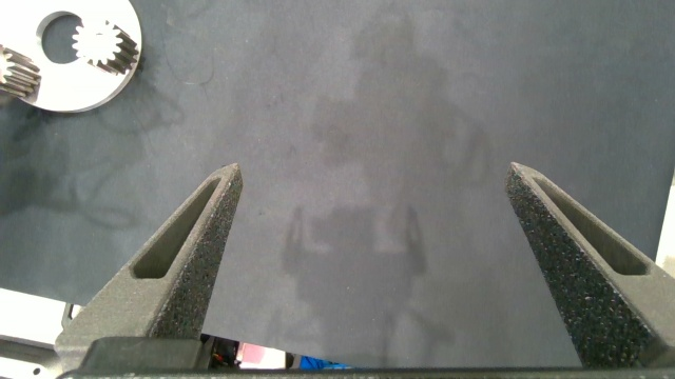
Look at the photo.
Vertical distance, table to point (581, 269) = 24.1 cm
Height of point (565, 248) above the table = 23.5 cm
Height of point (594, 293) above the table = 24.5 cm
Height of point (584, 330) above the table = 24.1 cm
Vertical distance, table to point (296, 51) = 0.0 cm
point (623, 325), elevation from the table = 25.4 cm
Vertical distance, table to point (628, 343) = 25.5 cm
